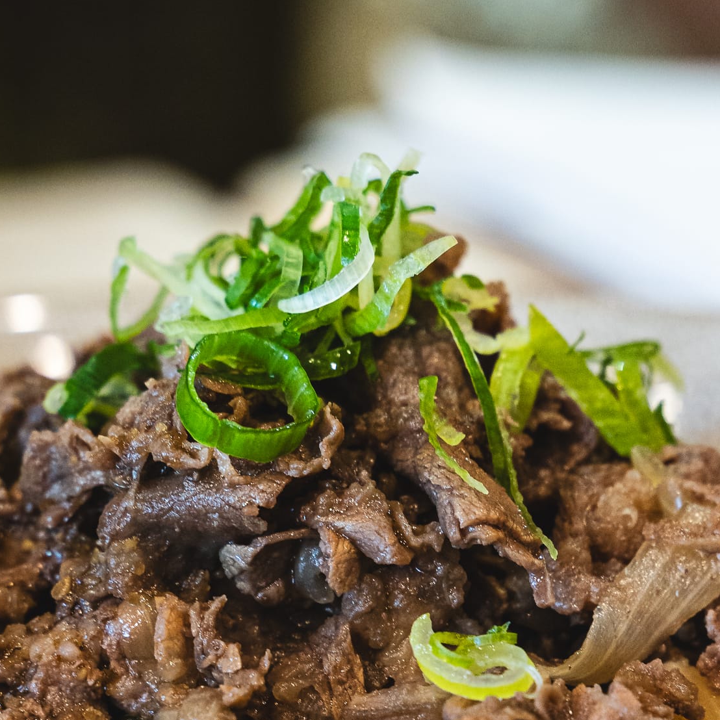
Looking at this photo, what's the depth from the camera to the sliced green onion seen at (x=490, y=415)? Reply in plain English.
34.4 cm, roughly.
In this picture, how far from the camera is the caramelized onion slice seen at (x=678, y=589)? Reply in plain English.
Roughly 33.9 cm.
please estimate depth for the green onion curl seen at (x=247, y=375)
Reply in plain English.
The depth is 33.7 cm.
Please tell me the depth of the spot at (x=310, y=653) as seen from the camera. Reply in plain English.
Roughly 33.8 cm.
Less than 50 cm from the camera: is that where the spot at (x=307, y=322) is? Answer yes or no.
yes
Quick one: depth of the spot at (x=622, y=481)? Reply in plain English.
About 35.5 cm from the camera.
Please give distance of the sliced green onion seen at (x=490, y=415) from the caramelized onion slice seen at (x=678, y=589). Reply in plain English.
approx 3.6 cm
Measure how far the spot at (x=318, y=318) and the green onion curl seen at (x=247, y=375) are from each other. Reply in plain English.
Straight line: 1.3 cm.
